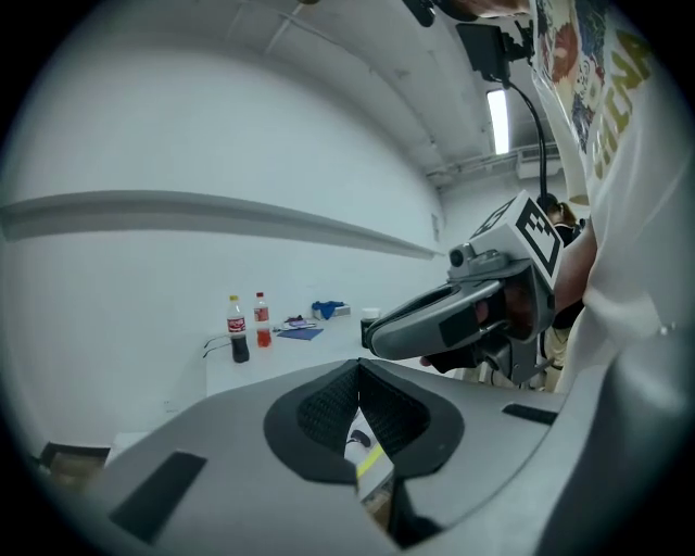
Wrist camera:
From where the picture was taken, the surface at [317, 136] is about 107.4 cm away.
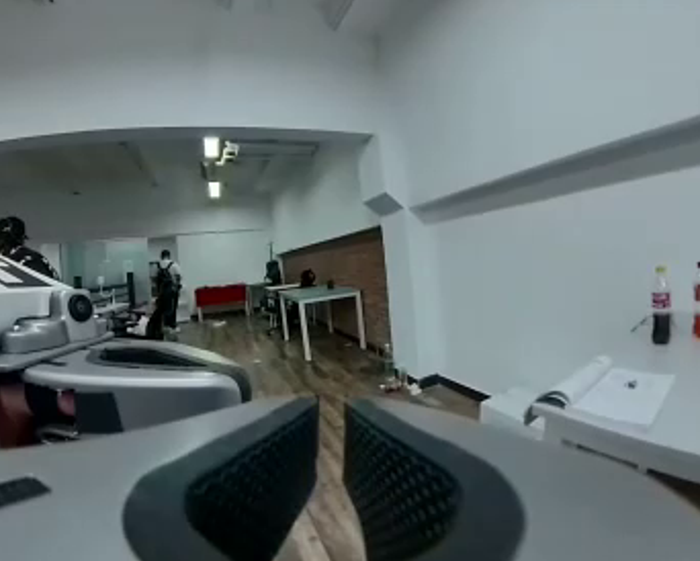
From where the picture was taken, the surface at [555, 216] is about 147.6 cm away.
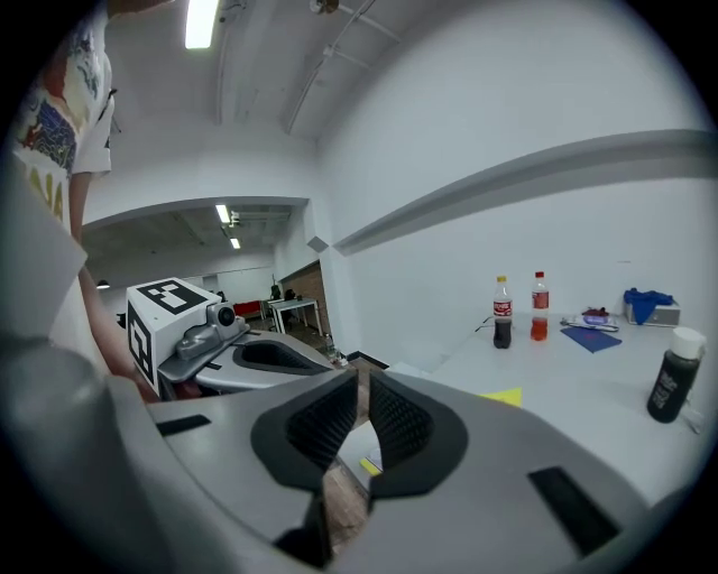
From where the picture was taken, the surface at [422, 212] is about 111.5 cm away.
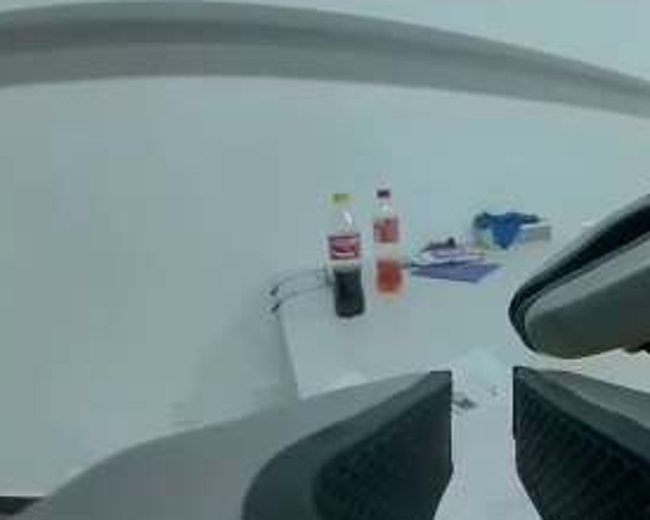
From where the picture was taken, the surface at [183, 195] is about 105.2 cm away.
